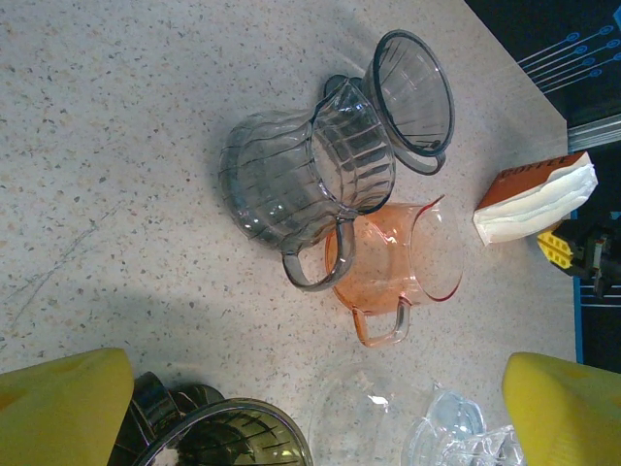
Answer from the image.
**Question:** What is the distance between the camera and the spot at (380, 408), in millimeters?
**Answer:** 353 millimeters

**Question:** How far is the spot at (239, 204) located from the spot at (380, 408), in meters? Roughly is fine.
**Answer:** 0.24 meters

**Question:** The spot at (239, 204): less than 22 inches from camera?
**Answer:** yes

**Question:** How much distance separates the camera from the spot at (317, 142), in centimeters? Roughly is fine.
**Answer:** 34 centimeters

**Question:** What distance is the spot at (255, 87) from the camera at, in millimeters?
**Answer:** 310 millimeters

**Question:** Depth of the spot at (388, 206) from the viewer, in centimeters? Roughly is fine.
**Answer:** 31 centimeters

